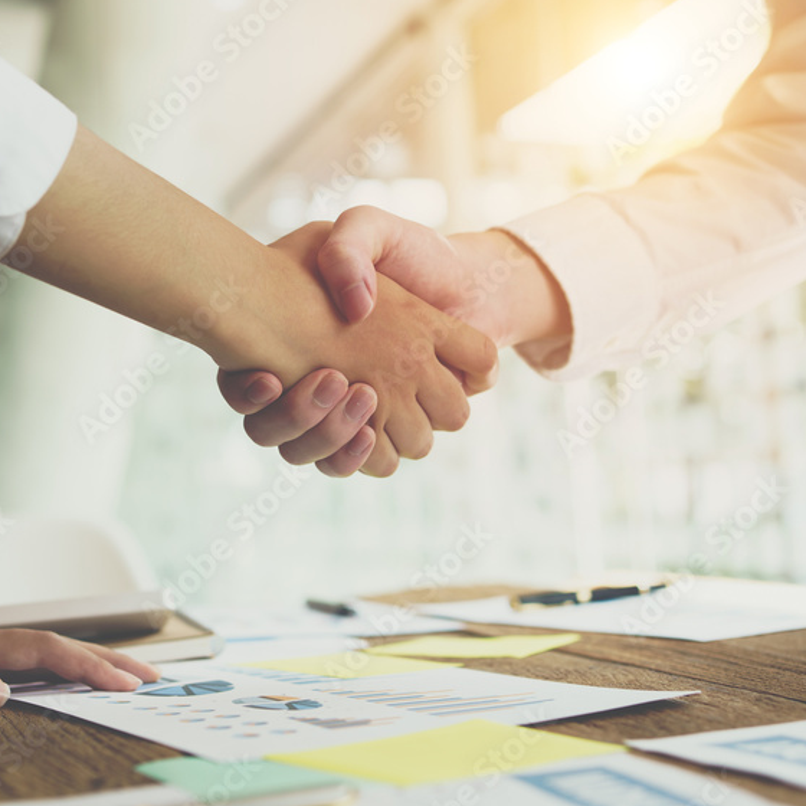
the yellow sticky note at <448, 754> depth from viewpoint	39 centimeters
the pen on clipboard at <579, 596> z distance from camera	80 centimeters
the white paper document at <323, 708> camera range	46 centimeters
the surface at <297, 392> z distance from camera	75 centimeters
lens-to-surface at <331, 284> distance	74 centimeters
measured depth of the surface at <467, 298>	83 centimeters
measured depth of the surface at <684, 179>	80 centimeters
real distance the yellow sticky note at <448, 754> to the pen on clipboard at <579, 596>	44 centimeters
